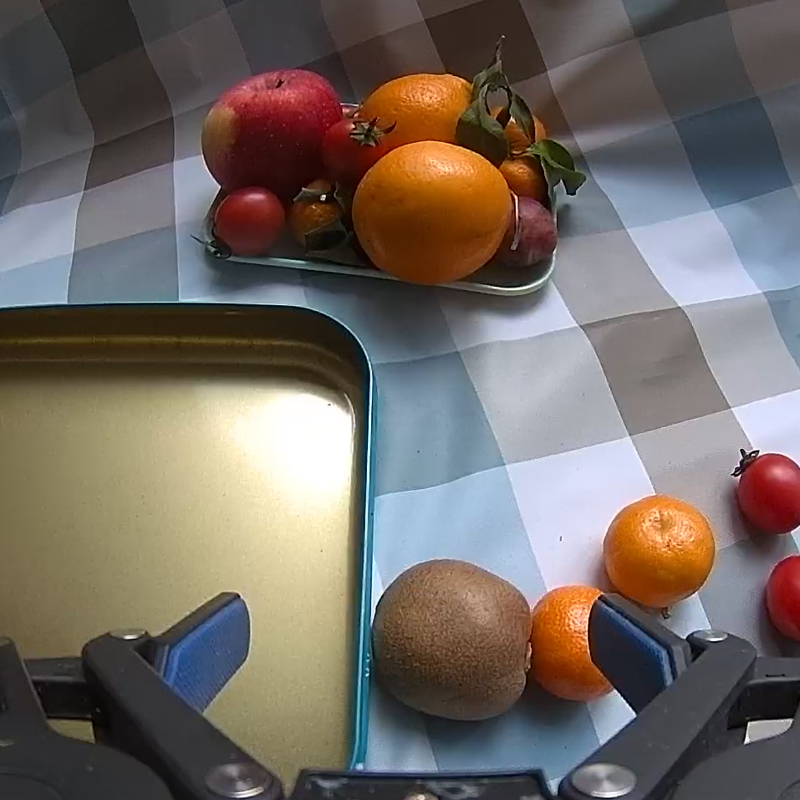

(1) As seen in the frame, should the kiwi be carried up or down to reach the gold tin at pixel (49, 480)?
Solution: up
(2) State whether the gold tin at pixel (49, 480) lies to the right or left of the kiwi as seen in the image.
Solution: left
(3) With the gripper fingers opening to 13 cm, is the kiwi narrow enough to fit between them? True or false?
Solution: True.
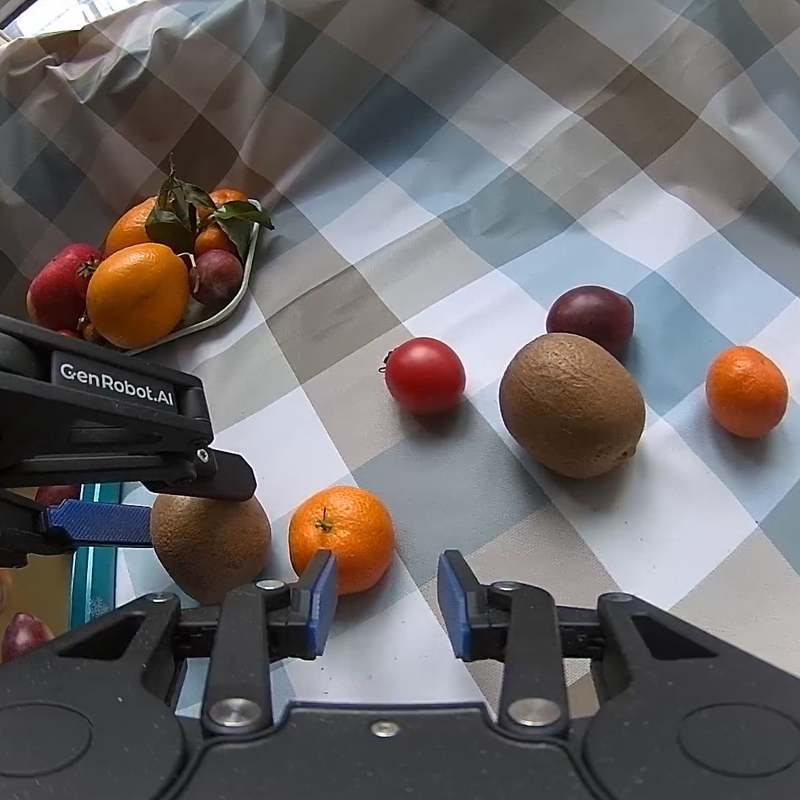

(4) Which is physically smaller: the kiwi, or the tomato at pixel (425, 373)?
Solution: tomato
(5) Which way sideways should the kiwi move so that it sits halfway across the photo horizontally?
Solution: left
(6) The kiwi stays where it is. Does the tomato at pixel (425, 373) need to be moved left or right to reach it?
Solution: right
